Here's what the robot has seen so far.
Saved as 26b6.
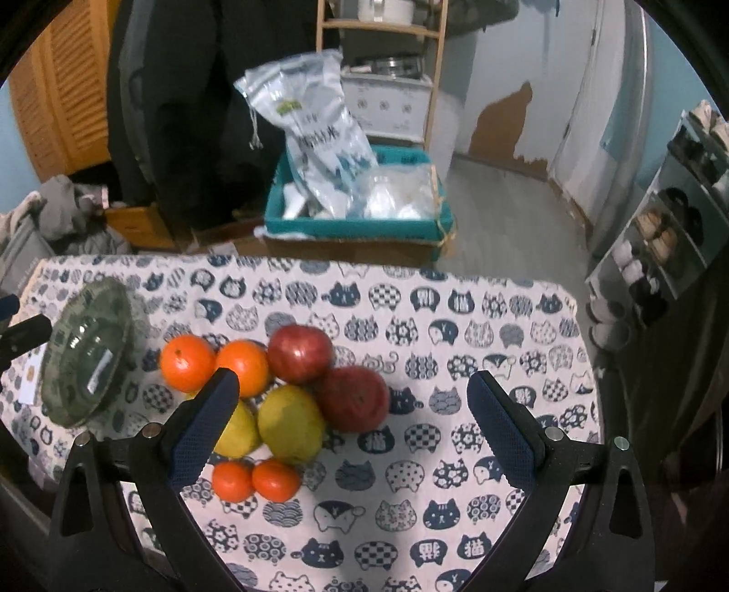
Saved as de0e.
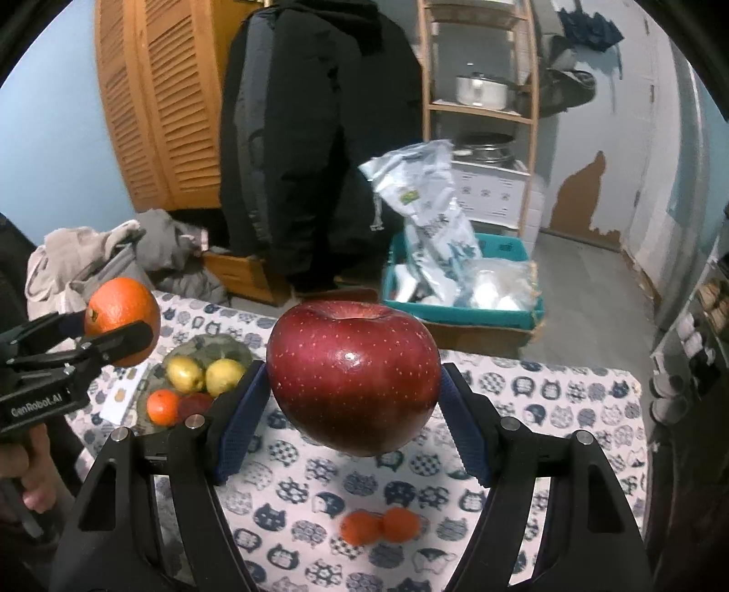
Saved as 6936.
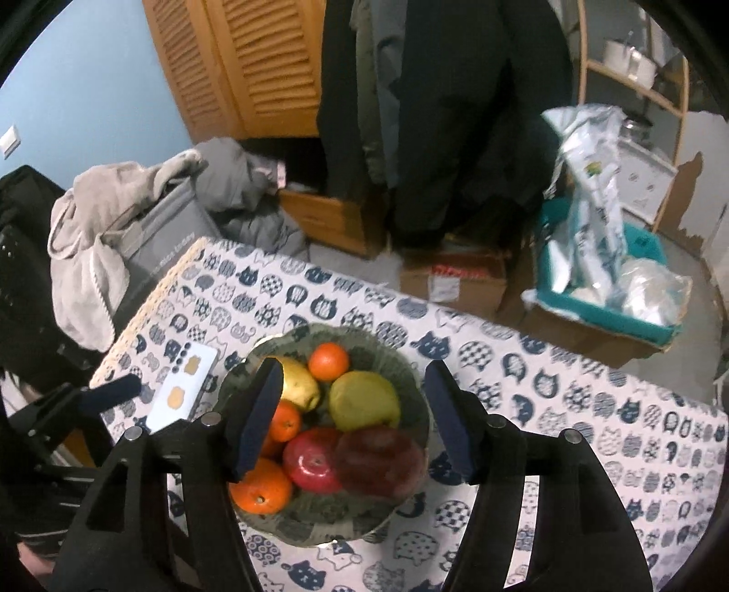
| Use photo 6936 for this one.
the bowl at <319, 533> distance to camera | 21cm. |
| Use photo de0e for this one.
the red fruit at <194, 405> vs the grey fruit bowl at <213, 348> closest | The red fruit. |
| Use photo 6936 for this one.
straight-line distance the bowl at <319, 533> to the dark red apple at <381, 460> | 15cm. |
